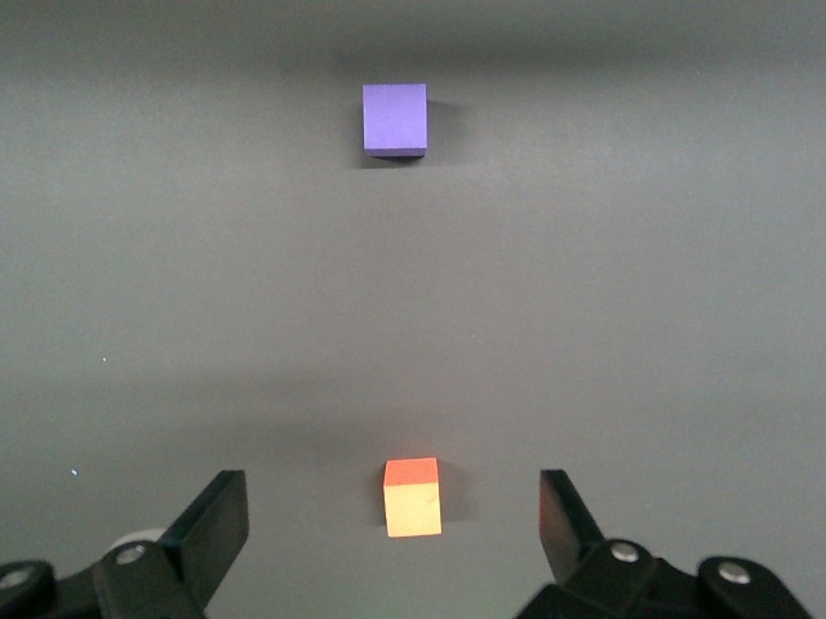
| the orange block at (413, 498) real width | 6.3 centimetres |
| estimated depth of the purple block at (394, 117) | 48.9 centimetres |
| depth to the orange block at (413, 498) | 55.4 centimetres |
